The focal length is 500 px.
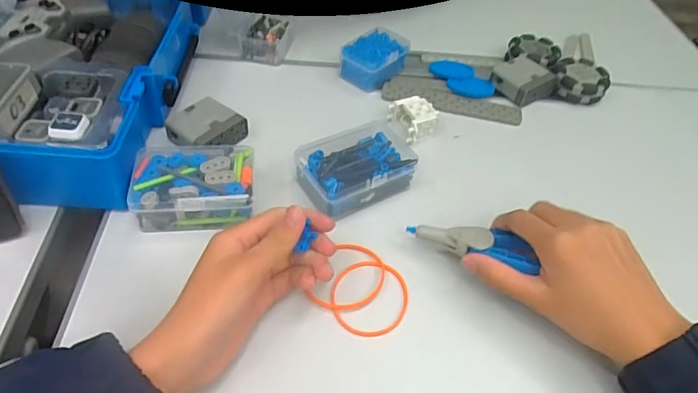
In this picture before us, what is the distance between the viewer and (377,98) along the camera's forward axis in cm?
53.2

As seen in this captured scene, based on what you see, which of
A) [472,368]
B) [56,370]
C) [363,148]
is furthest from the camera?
[363,148]

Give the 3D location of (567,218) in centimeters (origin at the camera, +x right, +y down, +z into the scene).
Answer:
(15.5, 1.5, 35.5)

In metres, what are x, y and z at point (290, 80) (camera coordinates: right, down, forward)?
(-0.063, -0.125, 0.539)

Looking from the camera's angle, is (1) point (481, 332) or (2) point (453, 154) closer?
(1) point (481, 332)

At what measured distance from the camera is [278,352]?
0.34 metres

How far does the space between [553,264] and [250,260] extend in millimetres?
201

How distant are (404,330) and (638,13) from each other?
677mm

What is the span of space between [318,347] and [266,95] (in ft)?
0.90

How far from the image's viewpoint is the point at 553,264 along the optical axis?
0.34m

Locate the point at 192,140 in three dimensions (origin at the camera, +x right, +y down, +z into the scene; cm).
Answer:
(-13.7, -4.9, 43.7)

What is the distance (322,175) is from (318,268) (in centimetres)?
10.0

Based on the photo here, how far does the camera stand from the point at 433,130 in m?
0.50

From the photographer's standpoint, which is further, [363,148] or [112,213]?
[363,148]

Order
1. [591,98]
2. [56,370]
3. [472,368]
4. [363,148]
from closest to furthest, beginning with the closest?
[56,370] < [472,368] < [363,148] < [591,98]

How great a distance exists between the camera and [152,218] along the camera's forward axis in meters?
0.39

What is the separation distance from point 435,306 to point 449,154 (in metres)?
0.17

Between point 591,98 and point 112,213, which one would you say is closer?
point 112,213

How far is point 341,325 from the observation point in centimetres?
35.9

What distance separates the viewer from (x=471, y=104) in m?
0.53

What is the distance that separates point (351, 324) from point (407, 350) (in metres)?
0.04

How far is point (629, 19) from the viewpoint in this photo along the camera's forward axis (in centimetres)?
76.6

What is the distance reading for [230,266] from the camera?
314 millimetres
